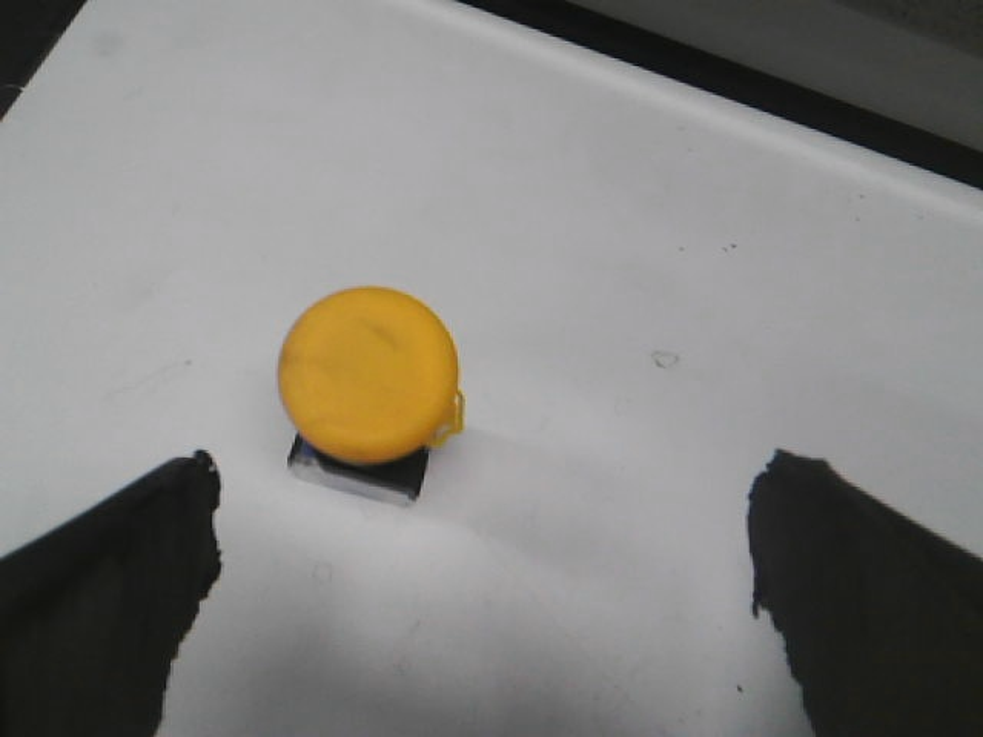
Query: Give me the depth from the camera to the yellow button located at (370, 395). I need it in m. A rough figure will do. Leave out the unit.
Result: 0.16
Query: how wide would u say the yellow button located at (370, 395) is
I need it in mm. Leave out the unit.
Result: 37
